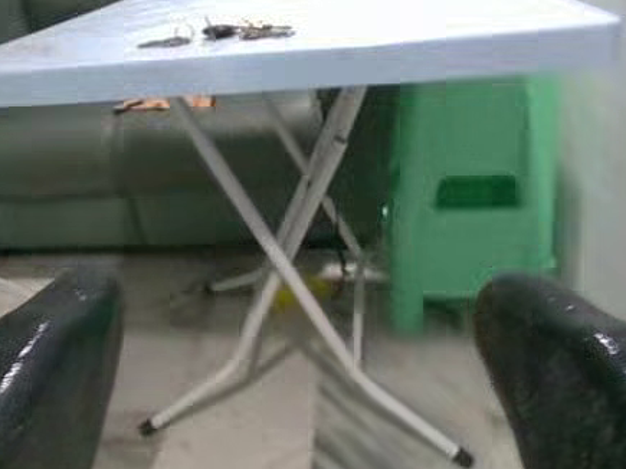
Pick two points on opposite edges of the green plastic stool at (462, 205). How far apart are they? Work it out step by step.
Physical size ≈ 31.2 cm
Edges: (390, 205), (554, 205)
Apparent size = 554 − 390 = 164 px
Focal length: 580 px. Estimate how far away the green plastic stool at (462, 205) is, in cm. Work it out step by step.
Depth = focal length × physical size ÷ apparent size = 580 × 31.2 ÷ 164 = 110.3 cm
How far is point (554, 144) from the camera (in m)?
1.080
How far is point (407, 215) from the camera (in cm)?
117.1
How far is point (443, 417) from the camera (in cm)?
107.0
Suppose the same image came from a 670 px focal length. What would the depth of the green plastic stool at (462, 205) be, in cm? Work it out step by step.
Depth = focal length × physical size ÷ apparent size = 670 × 31.2 ÷ 164 = 127.5 cm
